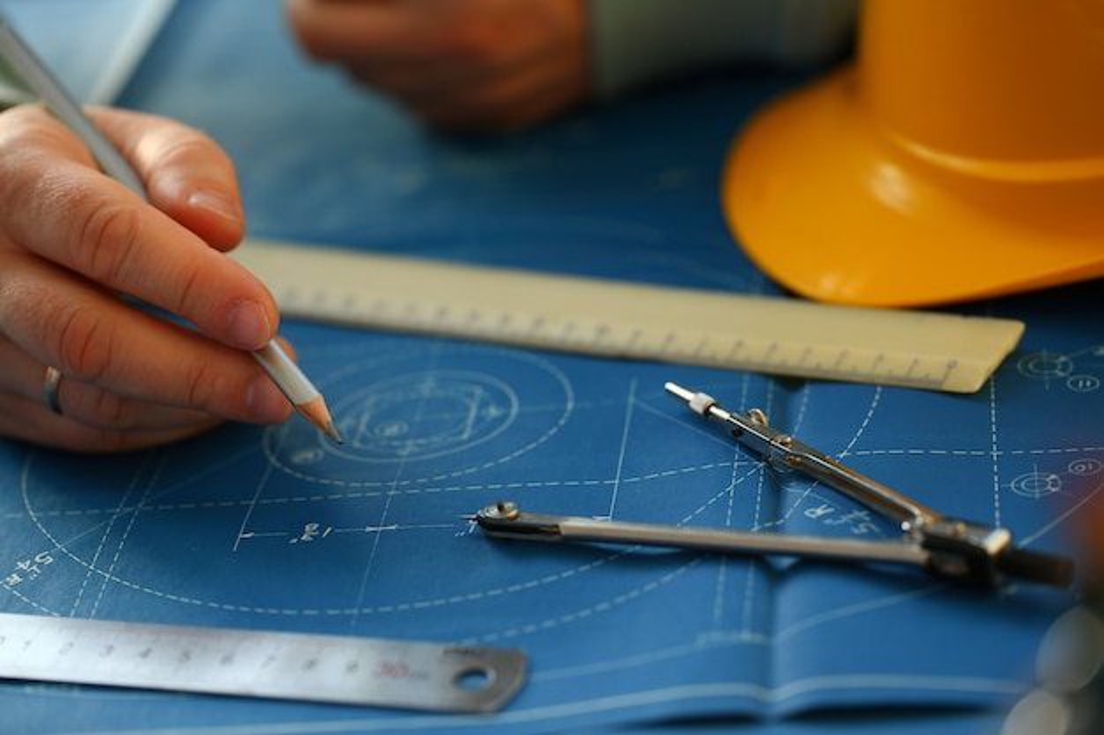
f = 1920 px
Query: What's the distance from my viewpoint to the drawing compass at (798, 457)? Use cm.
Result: It's 52.4 cm away.
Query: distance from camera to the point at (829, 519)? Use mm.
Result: 510 mm, roughly.
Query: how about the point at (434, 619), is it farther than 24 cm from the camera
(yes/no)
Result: yes
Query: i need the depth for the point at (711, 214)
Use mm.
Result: Roughly 651 mm from the viewpoint.
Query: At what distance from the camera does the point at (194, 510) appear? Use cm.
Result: I'd estimate 55.0 cm.
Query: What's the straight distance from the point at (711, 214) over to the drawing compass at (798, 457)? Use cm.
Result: roughly 14.9 cm
